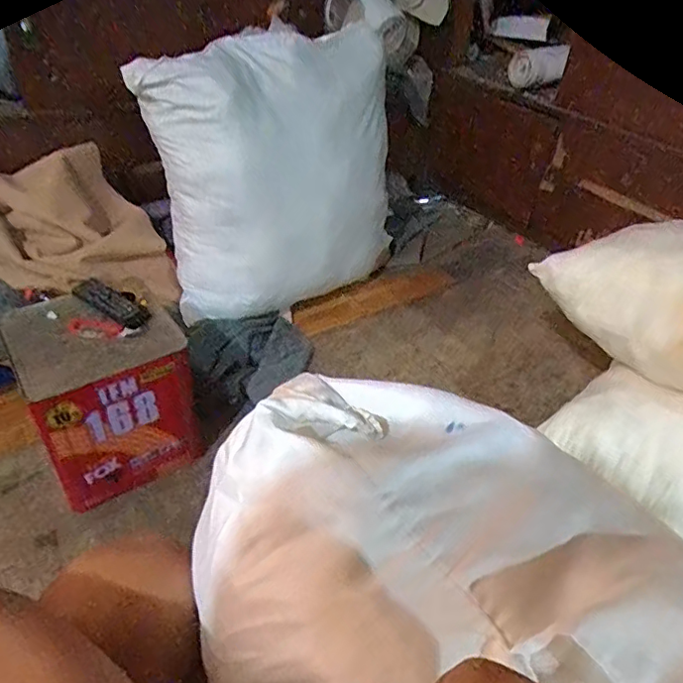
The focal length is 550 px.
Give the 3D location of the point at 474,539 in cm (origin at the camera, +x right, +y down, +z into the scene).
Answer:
(6.5, 9.7, 26.9)

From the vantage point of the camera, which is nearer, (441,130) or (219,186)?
(219,186)

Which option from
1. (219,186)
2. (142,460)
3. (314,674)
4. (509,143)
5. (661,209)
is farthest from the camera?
(509,143)

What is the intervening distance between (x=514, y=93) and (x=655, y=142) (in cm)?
41.7

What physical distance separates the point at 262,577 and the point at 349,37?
1196 millimetres

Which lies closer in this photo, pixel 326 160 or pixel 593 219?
pixel 326 160

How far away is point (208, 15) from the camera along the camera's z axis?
961 millimetres

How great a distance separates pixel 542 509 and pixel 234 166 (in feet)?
3.147

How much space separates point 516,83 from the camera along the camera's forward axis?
1.529 m

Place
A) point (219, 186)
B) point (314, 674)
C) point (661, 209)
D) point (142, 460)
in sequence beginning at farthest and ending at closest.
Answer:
point (661, 209)
point (219, 186)
point (142, 460)
point (314, 674)

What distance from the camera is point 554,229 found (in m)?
1.562

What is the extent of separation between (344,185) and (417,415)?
948mm

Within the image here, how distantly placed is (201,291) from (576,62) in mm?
1096

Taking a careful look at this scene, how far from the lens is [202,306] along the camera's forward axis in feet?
3.912

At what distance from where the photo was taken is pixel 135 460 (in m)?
0.916

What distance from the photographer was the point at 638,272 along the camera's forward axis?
33.60 inches

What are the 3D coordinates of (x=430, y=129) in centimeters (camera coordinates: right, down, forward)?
(28.5, -67.9, 176.5)

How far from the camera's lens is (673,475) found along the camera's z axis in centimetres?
80.0

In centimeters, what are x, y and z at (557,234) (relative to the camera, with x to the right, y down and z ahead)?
(61.2, -30.3, 156.2)

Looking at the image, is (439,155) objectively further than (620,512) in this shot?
Yes

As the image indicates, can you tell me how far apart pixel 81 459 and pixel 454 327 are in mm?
836

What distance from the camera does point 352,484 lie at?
0.868 feet

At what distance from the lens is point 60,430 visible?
2.575 ft
